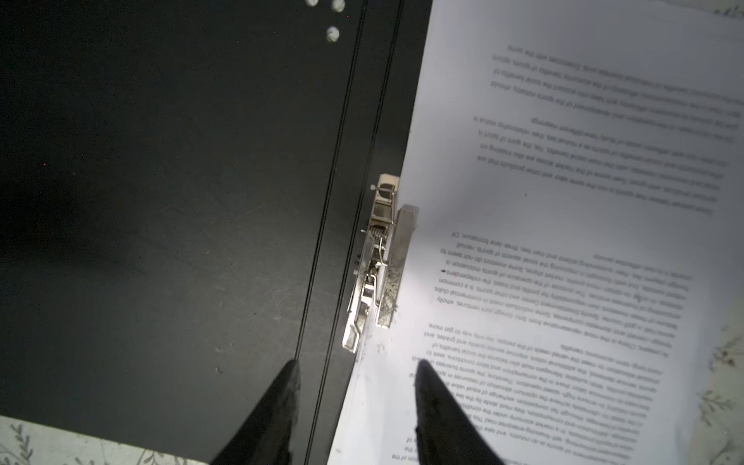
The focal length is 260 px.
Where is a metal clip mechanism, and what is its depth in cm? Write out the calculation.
Location: (388, 231)
Opposite edges: (359, 260), (402, 270)
Size in the image = sqrt((402 - 359)^2 + (270 - 260)^2) = 44 px
True size ≈ 2.7 cm
Distance = focal length * true size / size in the image = 260 * 2.7 / 44 = 16.0 cm
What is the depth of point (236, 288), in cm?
16.5
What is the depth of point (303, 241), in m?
0.161
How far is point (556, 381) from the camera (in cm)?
16.8
